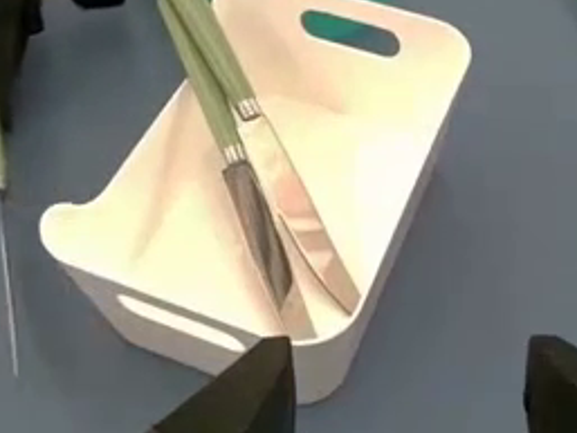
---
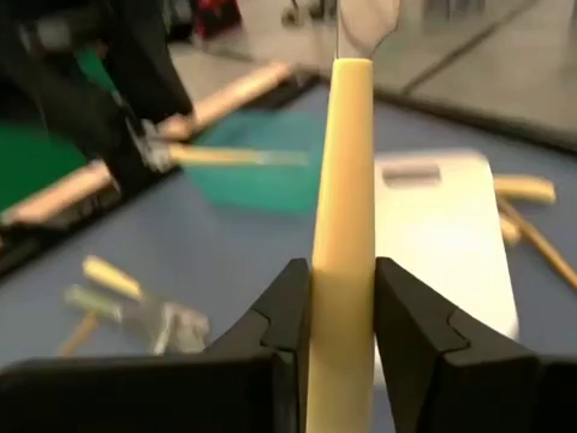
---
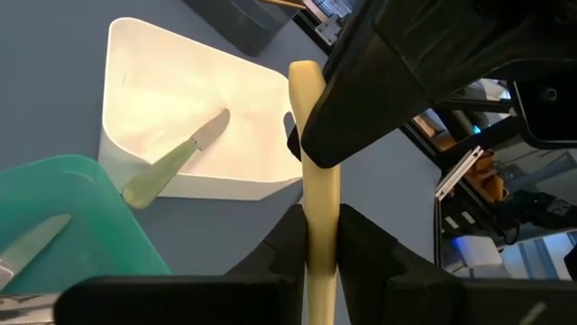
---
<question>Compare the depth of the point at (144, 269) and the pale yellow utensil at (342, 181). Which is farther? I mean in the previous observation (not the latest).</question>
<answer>That's the point at (144, 269).</answer>
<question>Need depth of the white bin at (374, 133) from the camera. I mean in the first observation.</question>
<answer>Close to 43.3 cm.</answer>
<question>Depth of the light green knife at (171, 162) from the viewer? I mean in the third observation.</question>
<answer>22.5 cm from the camera.</answer>
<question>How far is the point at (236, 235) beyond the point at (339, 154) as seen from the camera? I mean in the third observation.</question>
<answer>Close to 22.0 cm.</answer>
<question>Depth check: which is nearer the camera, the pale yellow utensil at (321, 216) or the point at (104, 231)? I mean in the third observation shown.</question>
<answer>The pale yellow utensil at (321, 216) is the nearer one.</answer>
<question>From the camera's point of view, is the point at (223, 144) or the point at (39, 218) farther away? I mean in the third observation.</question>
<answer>It would be the point at (223, 144).</answer>
